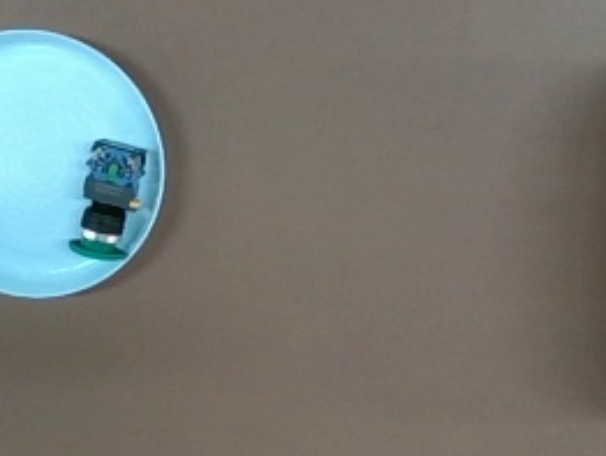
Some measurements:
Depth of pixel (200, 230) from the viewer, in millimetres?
Roughly 629 mm.
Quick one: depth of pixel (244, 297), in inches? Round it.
Roughly 25 in.
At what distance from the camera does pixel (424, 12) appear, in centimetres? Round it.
Roughly 60 cm.
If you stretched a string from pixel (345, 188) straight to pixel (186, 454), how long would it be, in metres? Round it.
Roughly 0.23 m.
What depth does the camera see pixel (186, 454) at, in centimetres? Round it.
Roughly 66 cm.
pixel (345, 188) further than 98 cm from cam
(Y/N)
N.
